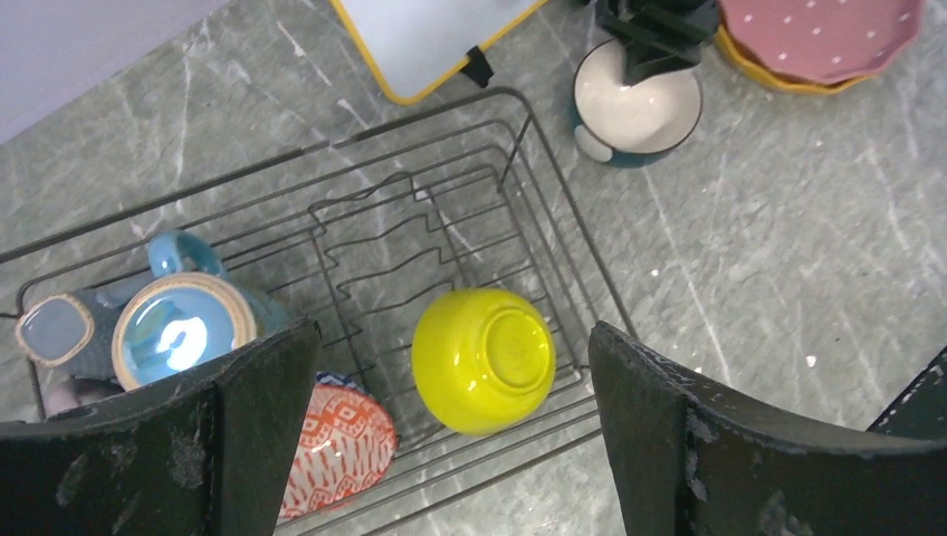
Question: Quick one: the orange-yellow plate at [761, 70] or the orange-patterned dish at [342, 447], which is farther out from the camera?
[1] the orange-yellow plate
[2] the orange-patterned dish
Answer: 1

Question: How wide do my fingers need to spread to hold the yellow bowl at [482, 360]?
[1] 17.3cm
[2] 10.3cm
[3] 29.0cm
Answer: 2

Question: hey which is further back, the small grey cup at [55, 329] or the pink speckled plate at [820, 35]
[1] the pink speckled plate
[2] the small grey cup
Answer: 1

Question: Not the pixel distance, the real one: how far is the blue mug at [184, 329] from the orange-yellow plate at [761, 70]?
[1] 53.9cm
[2] 92.7cm
[3] 31.3cm
Answer: 1

